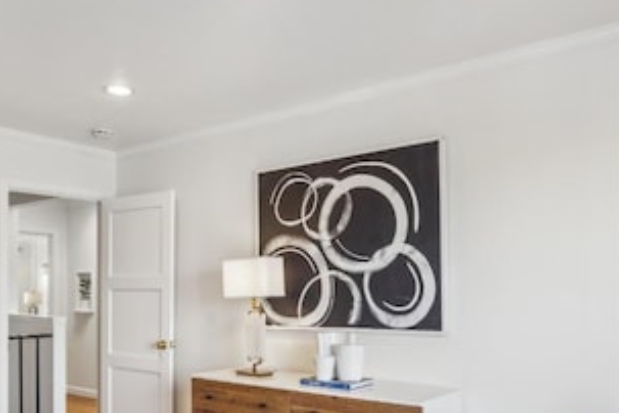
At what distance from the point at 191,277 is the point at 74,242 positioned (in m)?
3.85

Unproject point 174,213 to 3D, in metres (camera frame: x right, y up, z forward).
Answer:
(-0.96, -0.06, 4.45)

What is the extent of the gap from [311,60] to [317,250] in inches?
42.6

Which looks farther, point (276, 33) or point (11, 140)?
point (11, 140)

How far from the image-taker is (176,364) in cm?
434

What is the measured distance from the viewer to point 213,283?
4229 mm

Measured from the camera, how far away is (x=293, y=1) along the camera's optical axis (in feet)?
8.27

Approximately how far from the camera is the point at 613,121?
2.87 metres

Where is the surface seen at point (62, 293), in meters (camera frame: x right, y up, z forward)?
(-3.08, -1.08, 7.61)

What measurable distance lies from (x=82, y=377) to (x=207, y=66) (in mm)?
5529

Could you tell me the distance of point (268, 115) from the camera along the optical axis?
4027mm

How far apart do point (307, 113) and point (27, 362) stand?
11.7ft

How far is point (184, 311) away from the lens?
434 centimetres

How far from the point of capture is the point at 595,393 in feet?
9.07

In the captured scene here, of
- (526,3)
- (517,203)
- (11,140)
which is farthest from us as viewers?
(11,140)

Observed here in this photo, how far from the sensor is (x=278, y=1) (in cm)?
252

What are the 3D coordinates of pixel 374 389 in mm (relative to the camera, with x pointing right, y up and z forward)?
(321, -916, 3109)

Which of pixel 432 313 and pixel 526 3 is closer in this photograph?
pixel 526 3

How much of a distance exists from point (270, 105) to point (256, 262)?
37.6 inches

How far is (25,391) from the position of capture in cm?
540

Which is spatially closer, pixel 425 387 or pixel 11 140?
pixel 425 387

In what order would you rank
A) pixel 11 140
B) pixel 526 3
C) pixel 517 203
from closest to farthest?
pixel 526 3, pixel 517 203, pixel 11 140

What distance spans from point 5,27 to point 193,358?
8.02 ft
